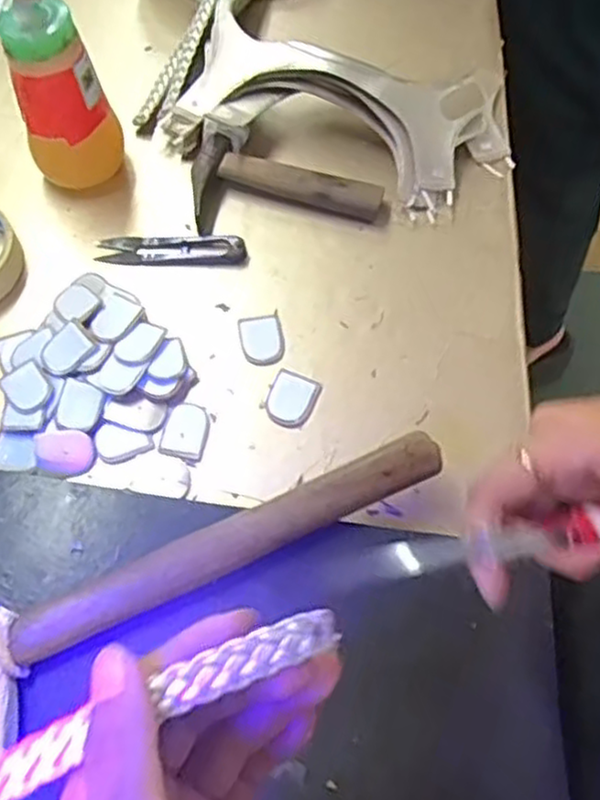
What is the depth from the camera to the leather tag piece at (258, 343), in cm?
45.7
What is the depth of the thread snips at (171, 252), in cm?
49.5
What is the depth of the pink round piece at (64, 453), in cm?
42.1
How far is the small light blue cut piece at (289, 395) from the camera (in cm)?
43.4
